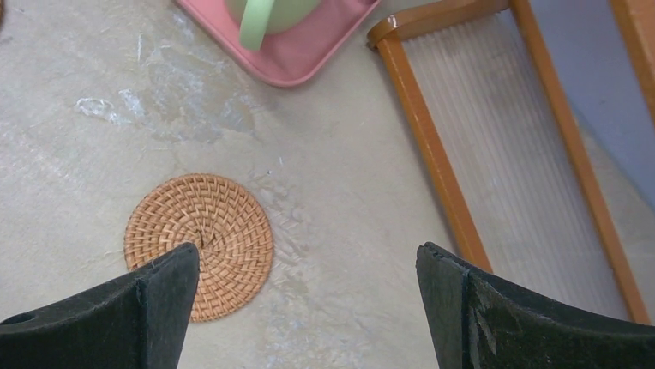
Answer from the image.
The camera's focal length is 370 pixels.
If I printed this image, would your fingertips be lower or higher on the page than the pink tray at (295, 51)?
lower
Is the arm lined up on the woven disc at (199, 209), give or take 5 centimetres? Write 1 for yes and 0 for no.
0
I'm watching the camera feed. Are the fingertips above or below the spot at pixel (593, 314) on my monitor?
above
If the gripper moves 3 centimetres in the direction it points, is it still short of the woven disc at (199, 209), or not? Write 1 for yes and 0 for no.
1
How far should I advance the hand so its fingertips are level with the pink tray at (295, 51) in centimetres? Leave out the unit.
19.6
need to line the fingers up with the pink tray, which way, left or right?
left
